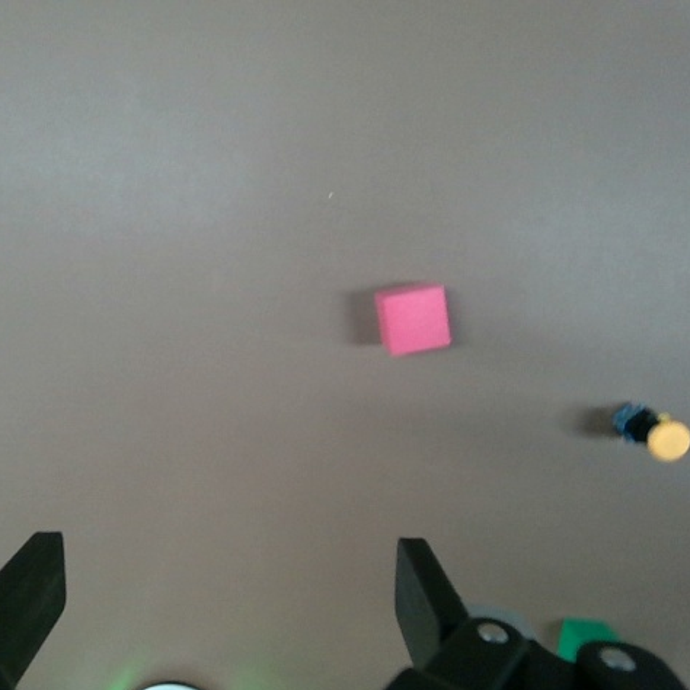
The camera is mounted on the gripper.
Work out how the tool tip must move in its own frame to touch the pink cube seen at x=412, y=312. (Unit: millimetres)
154 mm to the right, 70 mm up, 400 mm forward
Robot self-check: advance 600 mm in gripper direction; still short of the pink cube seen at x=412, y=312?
no
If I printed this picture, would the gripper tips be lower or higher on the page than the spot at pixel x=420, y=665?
higher
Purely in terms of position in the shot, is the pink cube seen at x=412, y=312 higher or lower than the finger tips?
higher
